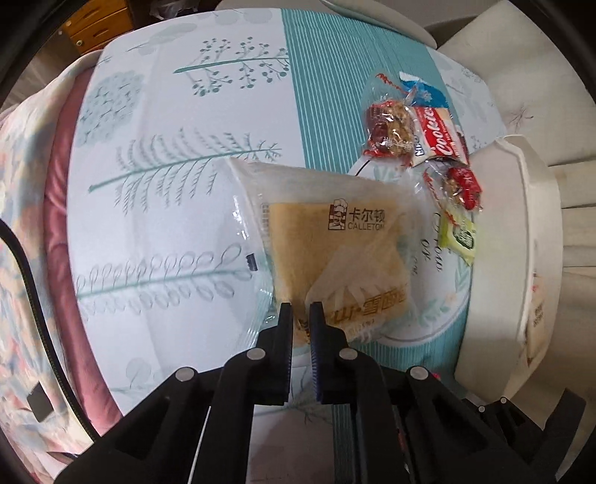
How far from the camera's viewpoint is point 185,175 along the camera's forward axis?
14.3 cm

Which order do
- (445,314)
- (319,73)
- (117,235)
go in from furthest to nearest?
1. (445,314)
2. (319,73)
3. (117,235)

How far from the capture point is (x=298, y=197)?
0.450ft

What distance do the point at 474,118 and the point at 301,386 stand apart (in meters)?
0.412

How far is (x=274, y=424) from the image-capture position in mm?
159

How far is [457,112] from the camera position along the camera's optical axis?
213 mm

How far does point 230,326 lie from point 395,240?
0.136m

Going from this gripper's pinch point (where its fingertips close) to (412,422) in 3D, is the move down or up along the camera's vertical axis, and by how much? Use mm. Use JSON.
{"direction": "down", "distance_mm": 20}

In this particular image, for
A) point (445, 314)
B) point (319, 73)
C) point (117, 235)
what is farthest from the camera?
point (445, 314)

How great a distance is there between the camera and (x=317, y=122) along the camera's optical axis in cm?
16.6

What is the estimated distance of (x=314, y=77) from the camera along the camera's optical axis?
16.5 centimetres

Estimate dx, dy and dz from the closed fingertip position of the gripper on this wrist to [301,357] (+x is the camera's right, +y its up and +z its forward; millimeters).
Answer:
(3, -46, 33)

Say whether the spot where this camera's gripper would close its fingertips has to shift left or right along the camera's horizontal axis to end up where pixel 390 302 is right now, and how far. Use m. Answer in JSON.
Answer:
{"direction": "right", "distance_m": 0.069}

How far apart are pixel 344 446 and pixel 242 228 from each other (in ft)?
0.787

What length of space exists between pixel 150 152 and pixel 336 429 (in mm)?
290

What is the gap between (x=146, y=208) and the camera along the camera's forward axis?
13.7 cm

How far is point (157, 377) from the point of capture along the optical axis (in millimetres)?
138

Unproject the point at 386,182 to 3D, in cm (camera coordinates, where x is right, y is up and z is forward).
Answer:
(7.5, 5.8, 17.8)

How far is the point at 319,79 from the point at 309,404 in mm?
287

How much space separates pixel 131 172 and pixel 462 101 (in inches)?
16.24

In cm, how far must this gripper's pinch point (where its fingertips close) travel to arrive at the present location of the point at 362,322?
5.1

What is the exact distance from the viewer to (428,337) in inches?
7.71

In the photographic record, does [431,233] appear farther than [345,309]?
Yes

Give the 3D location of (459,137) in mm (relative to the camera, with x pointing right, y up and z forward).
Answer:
(176, 124, 181)

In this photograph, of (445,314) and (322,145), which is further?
(445,314)

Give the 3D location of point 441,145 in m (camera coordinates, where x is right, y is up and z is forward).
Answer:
(0.141, 0.105, 0.175)

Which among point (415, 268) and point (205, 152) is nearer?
point (205, 152)
